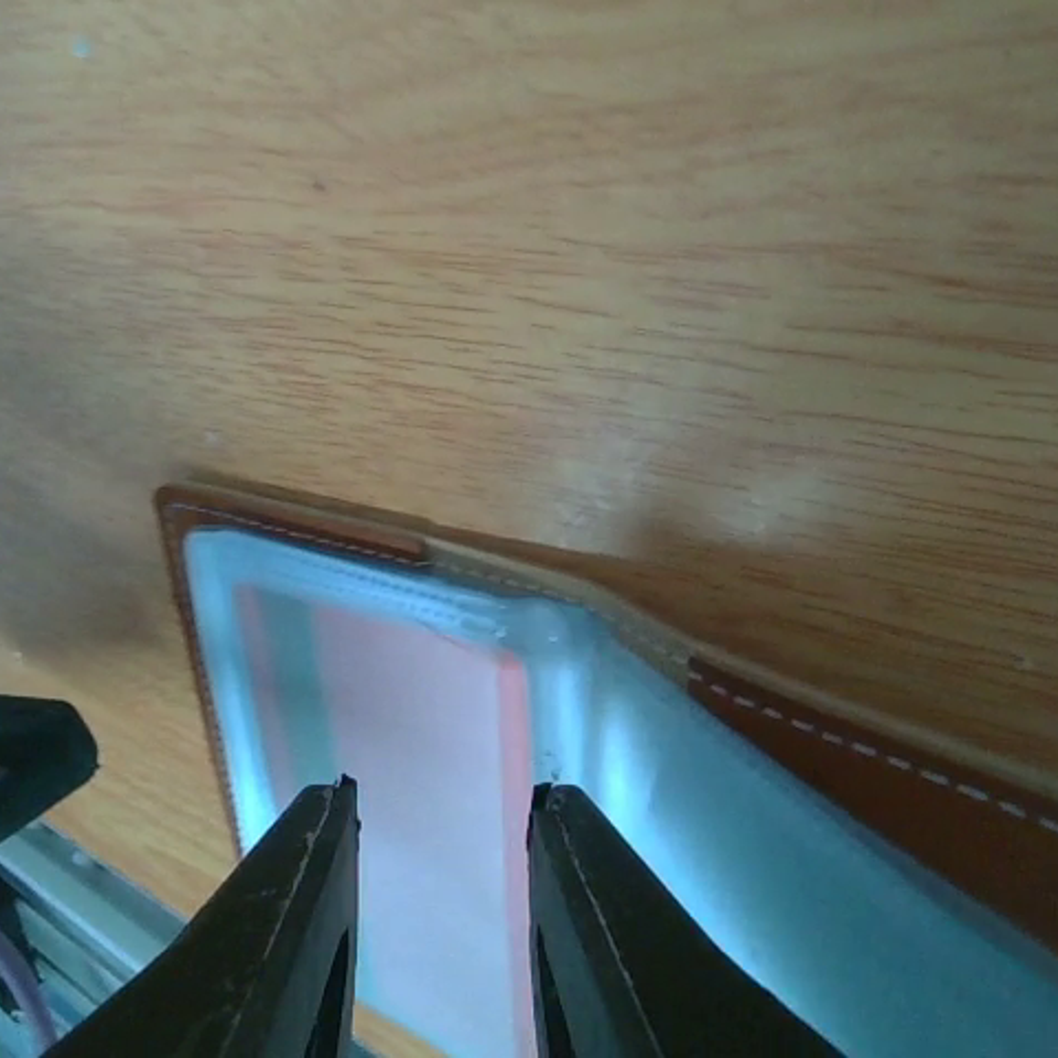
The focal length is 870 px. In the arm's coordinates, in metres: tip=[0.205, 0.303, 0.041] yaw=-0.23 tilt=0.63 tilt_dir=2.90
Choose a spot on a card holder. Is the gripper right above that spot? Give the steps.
Card holder: at (920, 902)
Going straight down, the gripper lands at: (562, 707)
Error right in the picture ≈ 0.044 m
Error up in the picture ≈ -0.010 m
Picture right, in the arm's axes = (cos(yaw), sin(yaw)) = (cos(-0.23), sin(-0.23)) = (0.974, -0.228)
Picture up, in the arm's axes = (-sin(yaw), cos(yaw)) = (0.228, 0.974)
Move = error right × picture right + error up × picture up = 0.044 × (0.974, -0.228) + (-0.010) × (0.228, 0.974) = (0.041, -0.020) m
Target = tip + move = (0.205, 0.303) + (0.041, -0.020) = (0.246, 0.283) m
Length of the move = √(0.041² + (-0.020)²) = 0.046 m
Lined up (within 0.02 m)? 0.046 ≥ 0.02, so no
